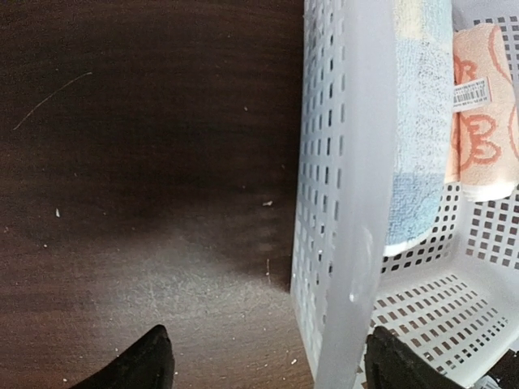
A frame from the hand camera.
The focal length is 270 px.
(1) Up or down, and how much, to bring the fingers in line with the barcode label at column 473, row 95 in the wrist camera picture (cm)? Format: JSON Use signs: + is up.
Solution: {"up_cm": 9.5}
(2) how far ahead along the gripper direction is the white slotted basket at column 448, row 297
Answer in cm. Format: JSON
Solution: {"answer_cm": 7.6}
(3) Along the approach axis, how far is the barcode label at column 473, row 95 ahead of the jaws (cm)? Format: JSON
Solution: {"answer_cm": 8.8}
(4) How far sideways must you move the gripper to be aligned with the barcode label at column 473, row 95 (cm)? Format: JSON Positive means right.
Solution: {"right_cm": 13.2}
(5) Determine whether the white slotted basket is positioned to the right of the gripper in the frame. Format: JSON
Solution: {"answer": true}
